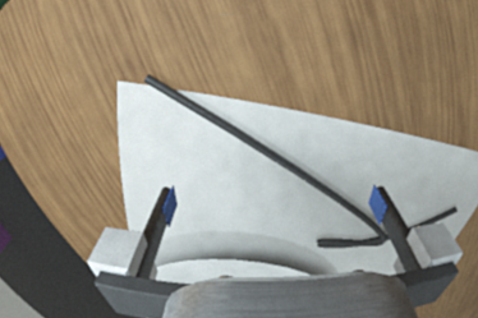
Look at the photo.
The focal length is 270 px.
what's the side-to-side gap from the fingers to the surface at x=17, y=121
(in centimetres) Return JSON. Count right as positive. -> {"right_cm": -24.1}
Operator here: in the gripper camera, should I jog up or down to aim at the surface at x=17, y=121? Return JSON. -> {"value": "up"}
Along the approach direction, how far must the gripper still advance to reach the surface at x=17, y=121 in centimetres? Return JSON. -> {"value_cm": 7.7}
